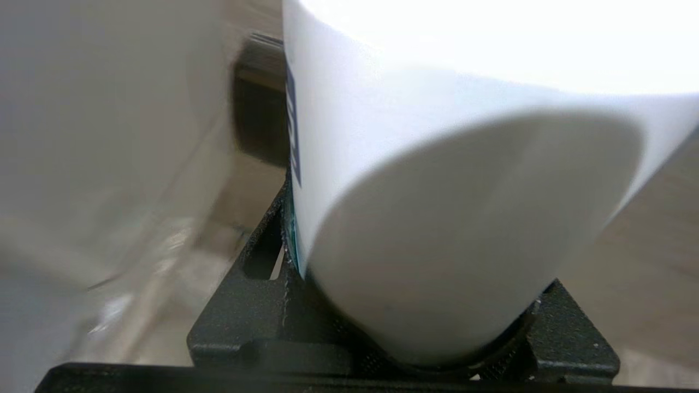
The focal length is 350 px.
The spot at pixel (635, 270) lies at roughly 431 millimeters from the camera.
